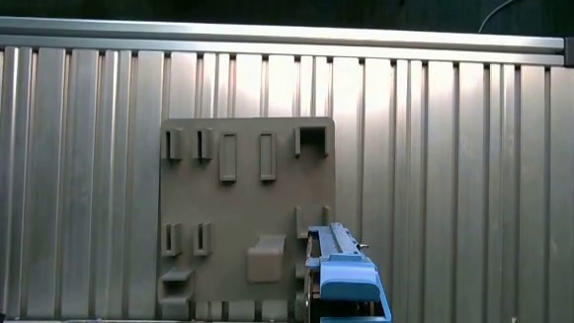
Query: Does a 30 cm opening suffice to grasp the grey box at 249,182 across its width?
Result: yes
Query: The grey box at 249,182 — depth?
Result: The camera is 18.3 in from the grey box at 249,182.
